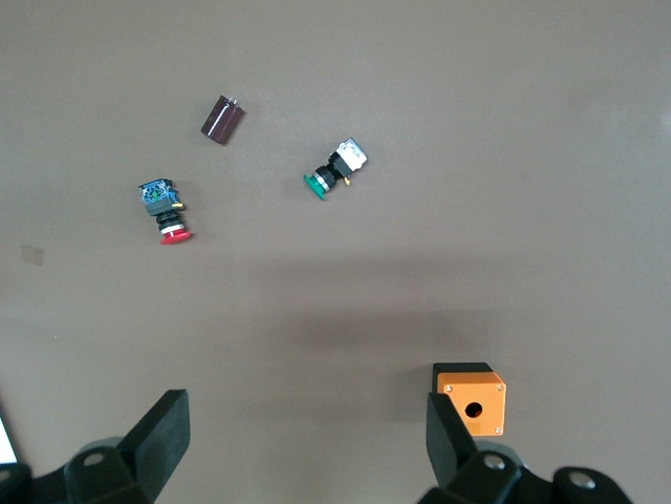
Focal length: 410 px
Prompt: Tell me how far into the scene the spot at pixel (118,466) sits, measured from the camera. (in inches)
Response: 4.3

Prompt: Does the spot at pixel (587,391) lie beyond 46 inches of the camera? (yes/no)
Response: No

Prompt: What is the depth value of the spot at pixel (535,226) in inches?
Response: 20.7

